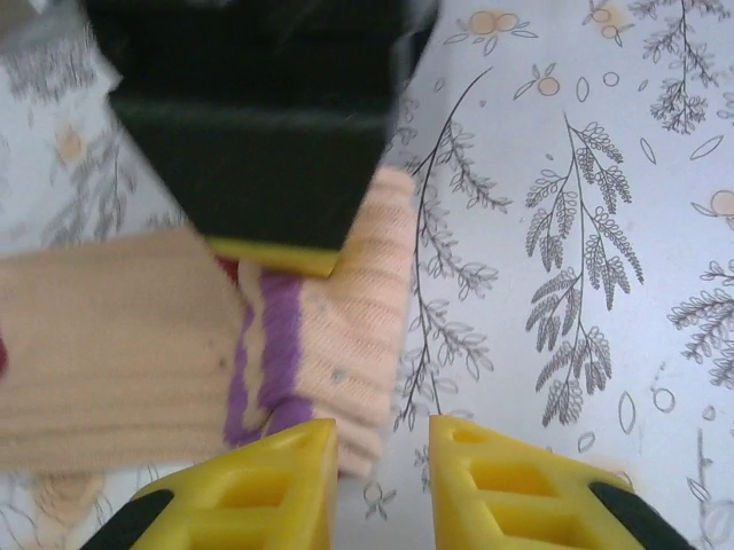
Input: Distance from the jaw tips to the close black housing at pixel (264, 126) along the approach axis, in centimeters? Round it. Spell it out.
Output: two centimetres
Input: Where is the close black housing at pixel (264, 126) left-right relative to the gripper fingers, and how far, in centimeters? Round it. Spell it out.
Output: left: two centimetres
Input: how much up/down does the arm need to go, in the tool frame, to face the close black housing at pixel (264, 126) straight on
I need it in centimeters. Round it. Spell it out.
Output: up: six centimetres
